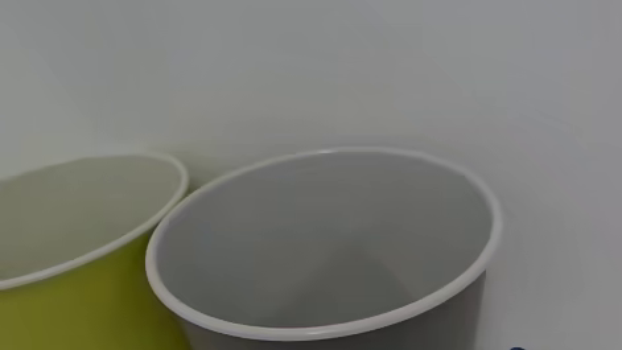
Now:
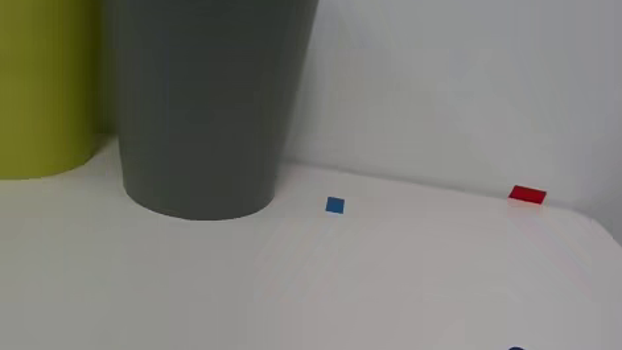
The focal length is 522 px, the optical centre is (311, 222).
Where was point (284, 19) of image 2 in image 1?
[441, 349]
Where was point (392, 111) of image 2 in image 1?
[605, 296]
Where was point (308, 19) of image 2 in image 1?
[475, 309]
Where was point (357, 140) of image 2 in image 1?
[553, 332]
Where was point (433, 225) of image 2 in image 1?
out of view
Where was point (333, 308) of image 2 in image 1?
out of view
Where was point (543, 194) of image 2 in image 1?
out of view
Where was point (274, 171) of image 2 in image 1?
out of view
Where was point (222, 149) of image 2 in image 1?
out of view
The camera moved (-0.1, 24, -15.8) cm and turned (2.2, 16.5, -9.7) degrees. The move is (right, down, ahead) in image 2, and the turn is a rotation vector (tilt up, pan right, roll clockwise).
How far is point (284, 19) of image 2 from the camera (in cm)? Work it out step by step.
Same point in image 1: (441, 349)
Lens distortion: small
Corrected for the turn = (441, 349) rotated by (-2.2, -16.5, 9.7) degrees = (265, 375)
Disparity in y = 375 - 19 = 356 px
Pixels from centre = 375 - 222 = 153 px
Depth = (focal length * move down - pixels from centre * move ahead) / disparity = (522 * 24 - 153 * (-15.8)) / 356 = (12528 - (-2417.4)) / 356 = 14945.4 / 356 = 42.0 cm
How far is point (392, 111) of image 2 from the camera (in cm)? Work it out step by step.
Same point in image 1: (605, 296)
Lens distortion: small
Corrected for the turn = (605, 296) rotated by (-2.2, -16.5, 9.7) degrees = (416, 340)
Disparity in y = 340 - 111 = 229 px
Pixels from centre = 340 - 222 = 118 px
Depth = (focal length * move down - pixels from centre * move ahead) / disparity = (522 * 24 - 118 * (-15.8)) / 229 = (12528 - (-1864.4)) / 229 = 14392.4 / 229 = 62.8 cm
